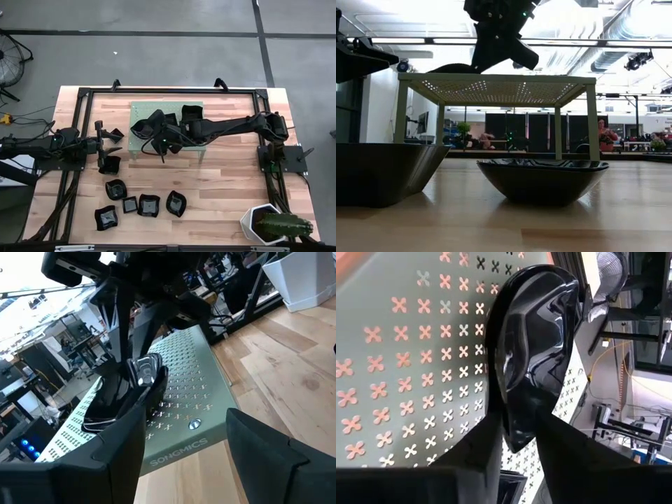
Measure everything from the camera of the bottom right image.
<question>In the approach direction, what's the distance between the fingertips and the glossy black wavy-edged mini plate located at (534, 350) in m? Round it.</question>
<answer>Ignoring sideways offset, the glossy black wavy-edged mini plate located at (534, 350) is ahead of the fingertips along the approach axis by 0.02 metres.</answer>
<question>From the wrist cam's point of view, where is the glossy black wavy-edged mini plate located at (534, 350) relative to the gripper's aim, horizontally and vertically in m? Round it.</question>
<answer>The end effector points straight at the glossy black wavy-edged mini plate located at (534, 350) after shifting 0.01 metres to the right and 0.03 metres up.</answer>
